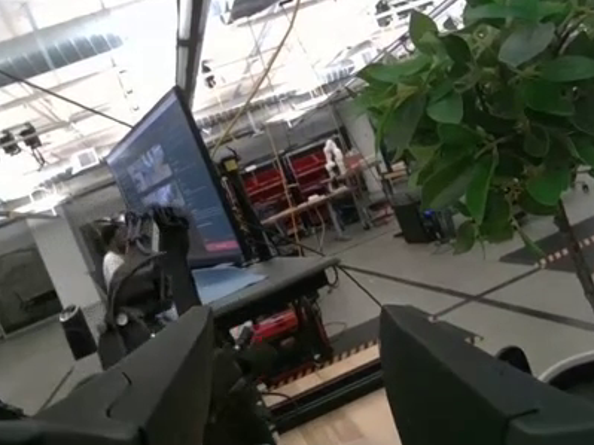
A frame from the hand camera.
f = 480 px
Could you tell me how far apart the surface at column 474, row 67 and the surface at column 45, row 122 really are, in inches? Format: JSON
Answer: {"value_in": 200.1}
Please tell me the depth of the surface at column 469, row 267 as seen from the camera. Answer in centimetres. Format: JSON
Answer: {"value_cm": 451.1}
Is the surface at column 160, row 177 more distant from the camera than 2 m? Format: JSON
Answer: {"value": false}
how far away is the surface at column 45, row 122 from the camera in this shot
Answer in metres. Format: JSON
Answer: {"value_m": 4.580}
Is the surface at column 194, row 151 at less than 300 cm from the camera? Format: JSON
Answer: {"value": true}
